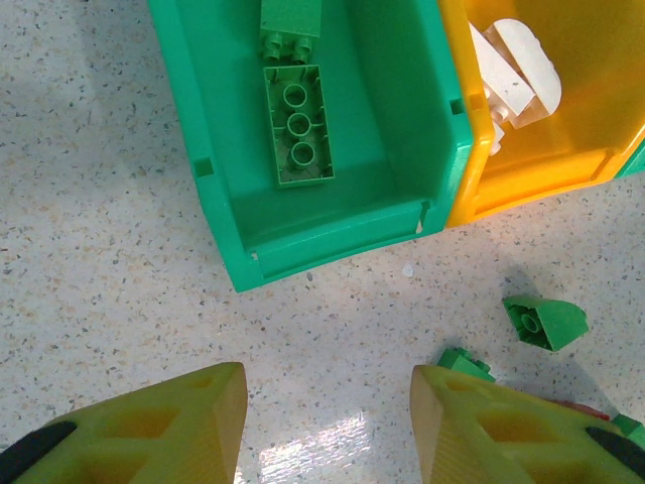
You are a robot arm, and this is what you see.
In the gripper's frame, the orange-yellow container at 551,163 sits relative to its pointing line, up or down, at 11 millimeters up.
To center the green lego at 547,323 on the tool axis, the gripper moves 132 millimeters right and 78 millimeters down.
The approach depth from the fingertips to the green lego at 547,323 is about 122 millimeters.
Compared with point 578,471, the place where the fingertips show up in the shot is higher.
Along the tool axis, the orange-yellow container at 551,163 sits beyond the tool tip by 153 millimeters.
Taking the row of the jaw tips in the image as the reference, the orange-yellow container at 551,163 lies above it.
